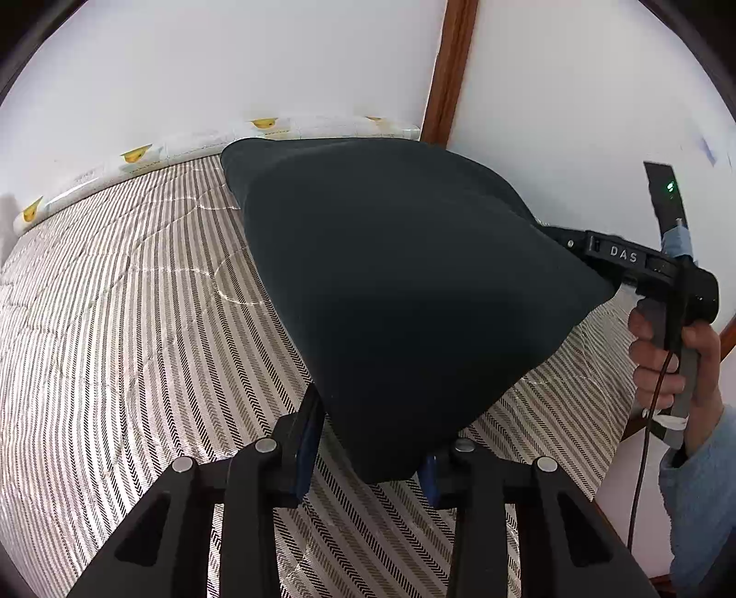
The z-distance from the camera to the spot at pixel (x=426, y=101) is 22 in.
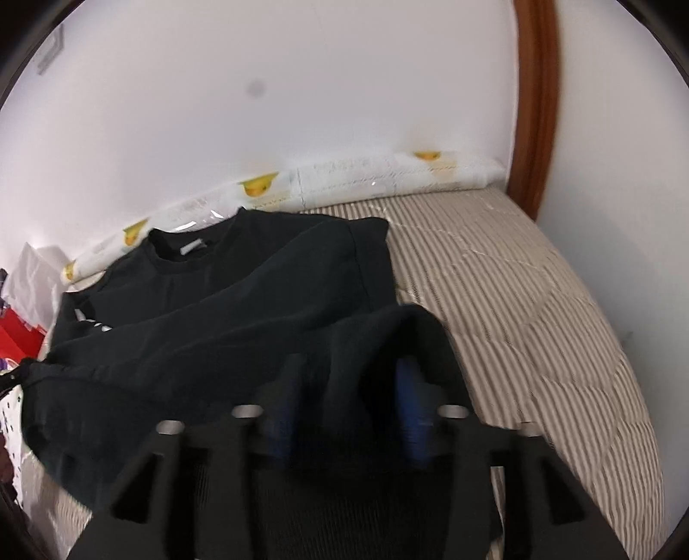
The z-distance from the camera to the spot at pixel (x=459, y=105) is 13 in.
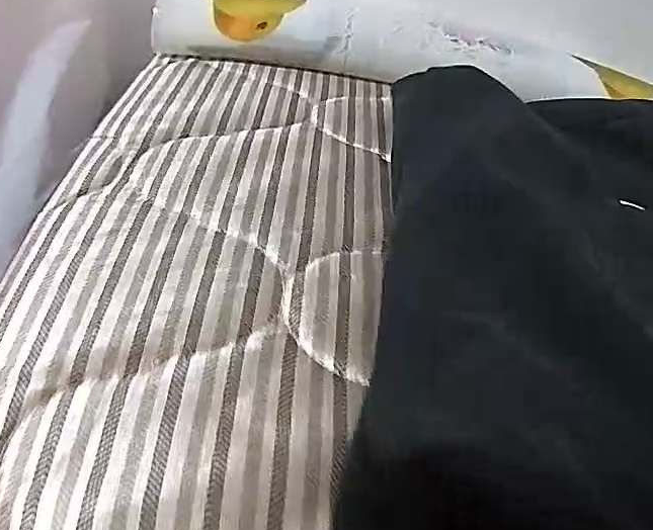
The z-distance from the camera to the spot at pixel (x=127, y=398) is 7 in.
